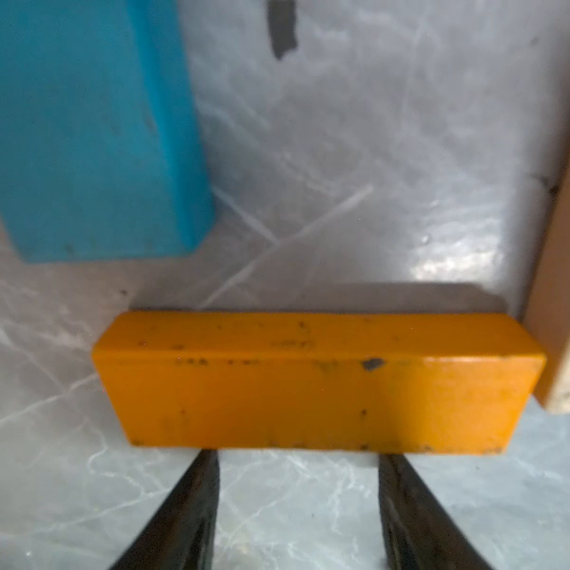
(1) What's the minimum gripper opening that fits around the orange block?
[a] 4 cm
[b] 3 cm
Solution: [b] 3 cm
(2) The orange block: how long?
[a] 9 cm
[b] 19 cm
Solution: [a] 9 cm
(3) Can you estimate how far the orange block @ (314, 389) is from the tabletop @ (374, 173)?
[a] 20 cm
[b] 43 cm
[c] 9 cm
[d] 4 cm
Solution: [d] 4 cm
